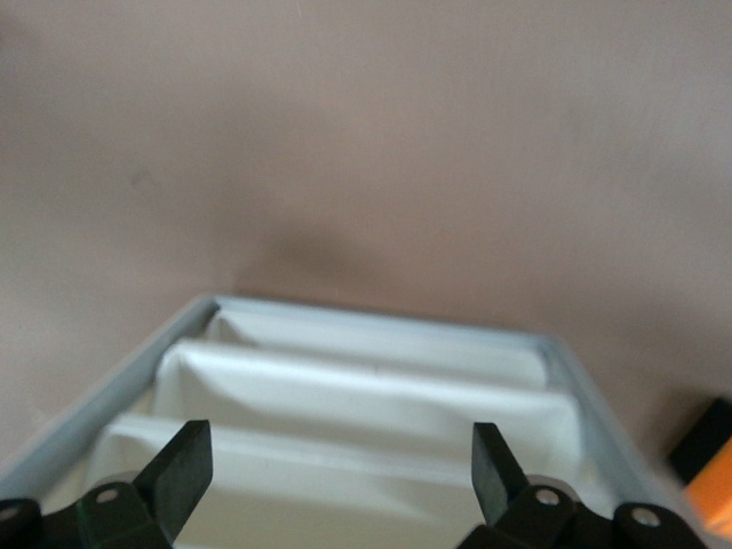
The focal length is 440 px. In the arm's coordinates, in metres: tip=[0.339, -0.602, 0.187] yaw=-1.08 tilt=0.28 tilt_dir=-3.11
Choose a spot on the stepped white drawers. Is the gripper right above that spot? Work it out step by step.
Stepped white drawers: at (366, 389)
Going straight down, the gripper lands at: (386, 277)
Offset right in the image ≈ -0.006 m
Offset up in the image ≈ -0.042 m
Image right, in the arm's axes = (cos(yaw), sin(yaw)) = (cos(-1.08), sin(-1.08)) = (0.471, -0.882)
Image up, in the arm's axes = (-sin(yaw), cos(yaw)) = (0.882, 0.471)
Move = offset right * image right + offset up * image up = -0.006 * (0.471, -0.882) + (-0.042) * (0.882, 0.471) = (-0.040, -0.014) m
New position = tip + move = (0.339, -0.602) + (-0.040, -0.014) = (0.299, -0.616) m
Distance to move = sqrt((-0.040)^2 + (-0.014)^2) = 0.042 m
Lined up (within 0.02 m)? 0.042 >= 0.02, so no
